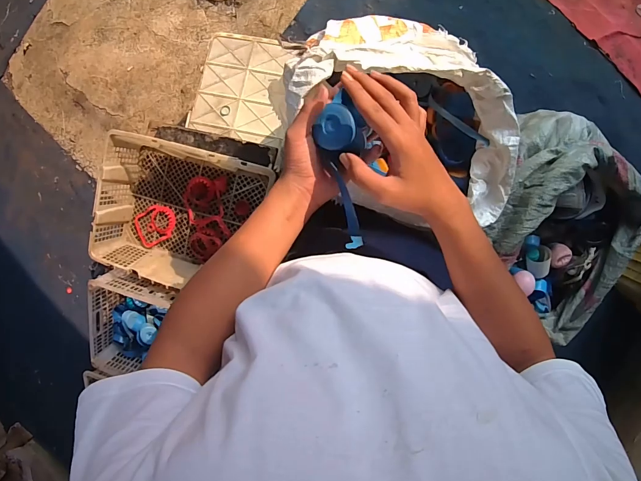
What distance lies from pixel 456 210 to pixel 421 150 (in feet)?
0.245

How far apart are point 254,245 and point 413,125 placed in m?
0.218

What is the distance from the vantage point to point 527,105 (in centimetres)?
134.8

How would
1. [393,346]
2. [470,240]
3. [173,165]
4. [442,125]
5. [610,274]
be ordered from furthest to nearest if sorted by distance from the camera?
[173,165]
[610,274]
[442,125]
[470,240]
[393,346]

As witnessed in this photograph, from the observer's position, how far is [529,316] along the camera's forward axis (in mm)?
372

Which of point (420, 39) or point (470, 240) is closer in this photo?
point (470, 240)

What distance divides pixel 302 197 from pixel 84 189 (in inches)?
60.20

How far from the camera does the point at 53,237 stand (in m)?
1.528

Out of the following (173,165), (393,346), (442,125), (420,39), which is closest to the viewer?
(393,346)

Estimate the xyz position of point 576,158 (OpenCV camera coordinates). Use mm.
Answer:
(503, -150, 598)

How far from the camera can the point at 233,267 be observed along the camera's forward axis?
41.5 cm

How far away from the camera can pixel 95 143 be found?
141.0cm

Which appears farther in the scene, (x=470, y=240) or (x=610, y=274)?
(x=610, y=274)

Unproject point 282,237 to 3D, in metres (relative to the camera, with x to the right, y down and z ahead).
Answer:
(-0.044, -0.004, 0.435)

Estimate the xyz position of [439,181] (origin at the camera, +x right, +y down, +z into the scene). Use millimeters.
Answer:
(124, -60, 371)

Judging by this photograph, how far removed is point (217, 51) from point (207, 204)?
0.487m

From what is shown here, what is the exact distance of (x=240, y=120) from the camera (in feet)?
3.543

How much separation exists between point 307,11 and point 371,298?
135.9cm

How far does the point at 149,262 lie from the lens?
3.084 ft

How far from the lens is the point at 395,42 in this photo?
487 mm

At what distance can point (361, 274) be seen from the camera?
0.364 meters

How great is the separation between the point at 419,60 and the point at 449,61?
0.056 m
